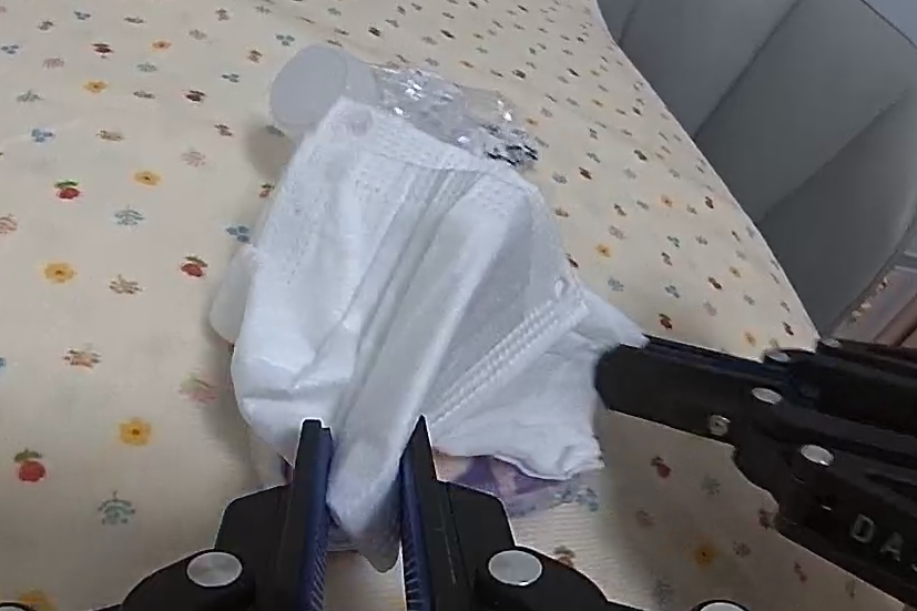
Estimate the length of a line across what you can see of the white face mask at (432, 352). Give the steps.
Physical size ≈ 8.9 cm
Edge pixels: (280, 182), (544, 477)
Size in pixels = √((544 - 280)² + (477 - 182)²) = 396 px
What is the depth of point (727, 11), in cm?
58.8
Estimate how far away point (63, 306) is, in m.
0.160
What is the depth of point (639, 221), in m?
0.292
